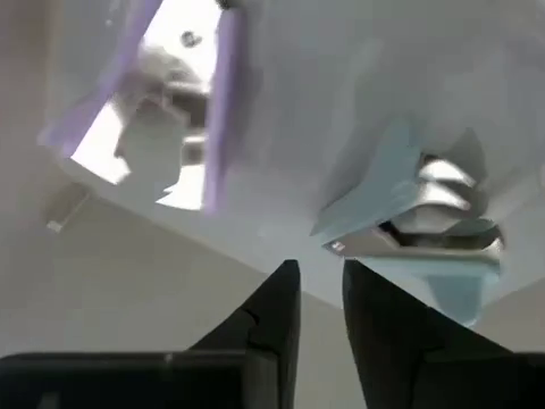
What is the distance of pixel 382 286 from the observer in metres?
0.084

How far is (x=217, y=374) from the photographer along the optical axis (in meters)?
0.036

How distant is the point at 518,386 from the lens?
3.5 cm

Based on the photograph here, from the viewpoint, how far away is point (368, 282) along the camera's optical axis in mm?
87

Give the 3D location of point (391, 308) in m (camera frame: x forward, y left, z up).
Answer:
(0.073, -0.024, -0.021)

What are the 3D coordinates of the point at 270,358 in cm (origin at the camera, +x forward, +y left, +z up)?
(5.5, 0.0, -2.3)

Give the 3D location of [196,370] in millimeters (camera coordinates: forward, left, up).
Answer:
(35, 7, -16)

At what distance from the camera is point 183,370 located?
0.036 meters

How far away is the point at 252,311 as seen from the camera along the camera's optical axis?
0.237 feet

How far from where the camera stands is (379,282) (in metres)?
0.087

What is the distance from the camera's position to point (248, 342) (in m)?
0.061

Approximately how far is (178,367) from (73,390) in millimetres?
11

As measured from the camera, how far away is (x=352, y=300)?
91 mm
